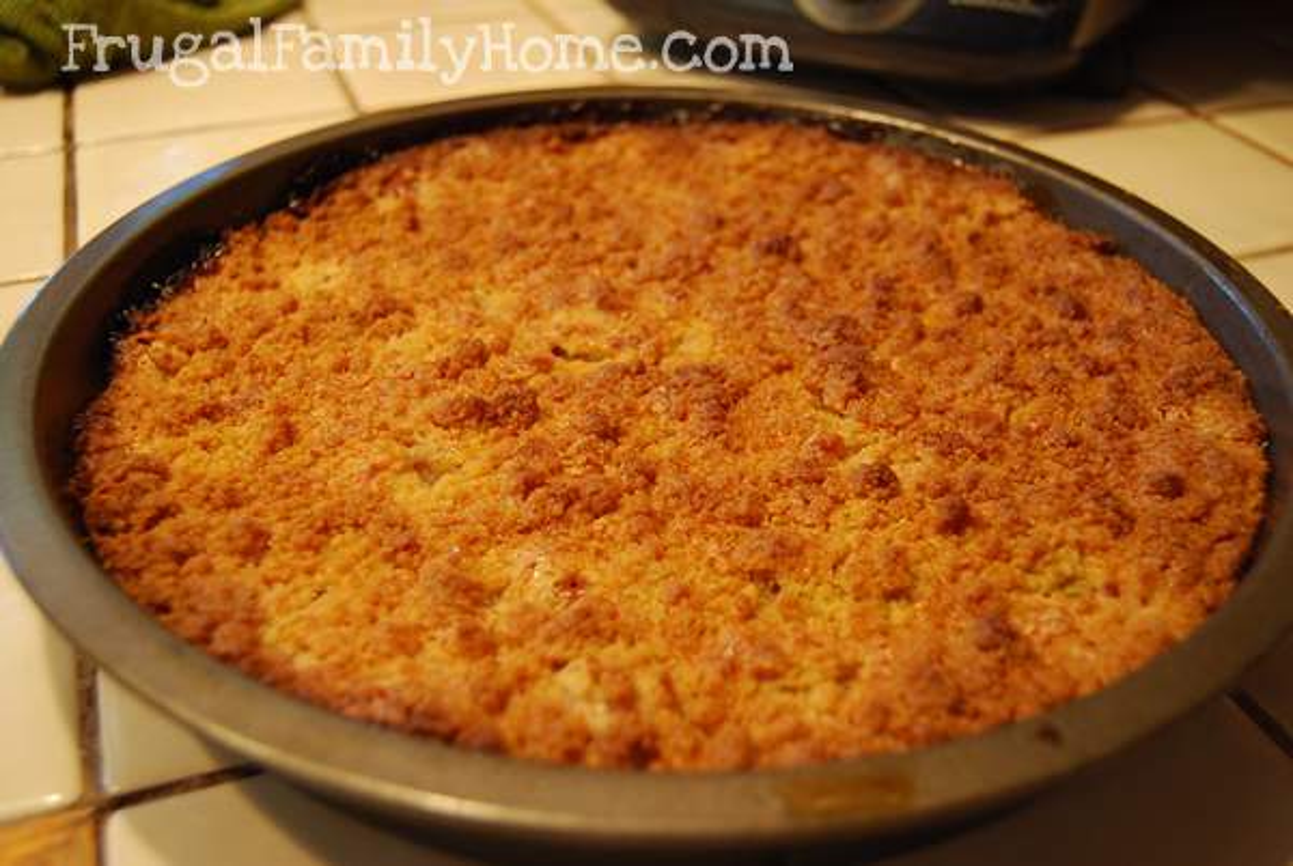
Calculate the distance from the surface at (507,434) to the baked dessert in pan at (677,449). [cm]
That's roughly 3.2 cm.
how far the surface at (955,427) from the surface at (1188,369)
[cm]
~5.0 cm
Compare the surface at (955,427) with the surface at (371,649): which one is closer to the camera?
The surface at (371,649), by the look of it.
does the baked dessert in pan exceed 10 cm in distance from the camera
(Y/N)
Y
